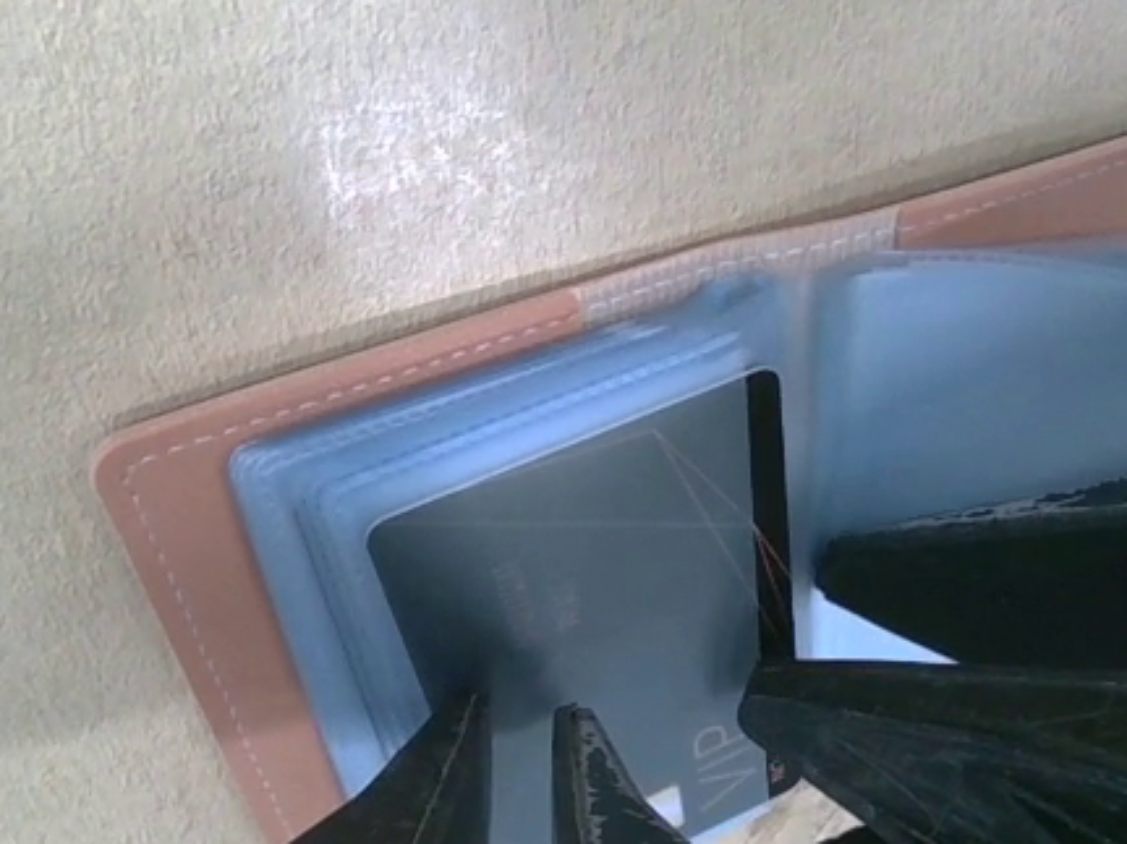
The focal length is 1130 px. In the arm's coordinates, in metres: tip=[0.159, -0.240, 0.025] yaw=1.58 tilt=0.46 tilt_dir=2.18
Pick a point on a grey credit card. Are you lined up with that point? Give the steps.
Grey credit card: at (581, 581)
Going straight down, the gripper lands at: (473, 639)
Offset right in the picture ≈ 0.011 m
Offset up in the picture ≈ 0.017 m
Picture right, in the arm's axes = (cos(yaw), sin(yaw)) = (cos(1.58), sin(1.58)) = (-0.009, 1.000)
Picture up, in the arm's axes = (-sin(yaw), cos(yaw)) = (-1.000, -0.009)
Move = offset right × picture right + offset up × picture up = 0.011 × (-0.009, 1.000) + 0.017 × (-1.000, -0.009) = (-0.017, 0.011) m
New position = tip + move = (0.159, -0.240) + (-0.017, 0.011) = (0.142, -0.229) m
Distance to move = √((-0.017)² + 0.011²) = 0.02025 m
Lined up (within 0.02 m)? 0.02025 ≥ 0.02, so no
